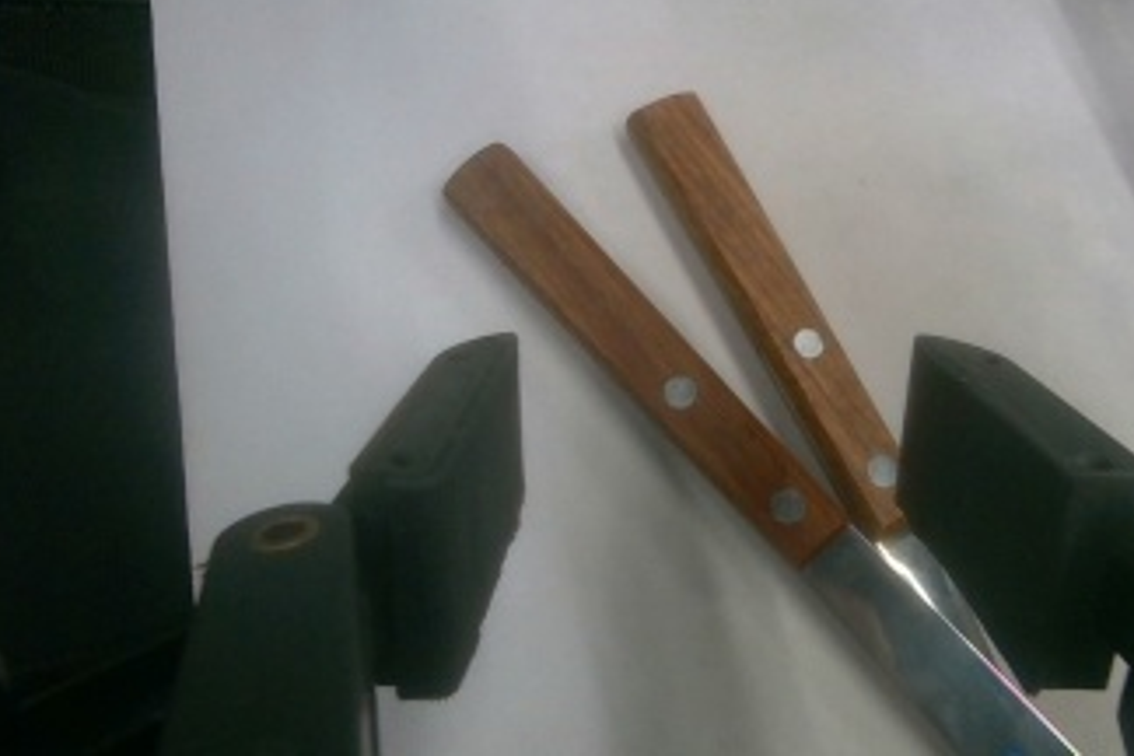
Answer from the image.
the wooden handle at (x=498, y=194) breadth: 13 millimeters
physical length of the wooden handle at (x=498, y=194): 96 millimeters
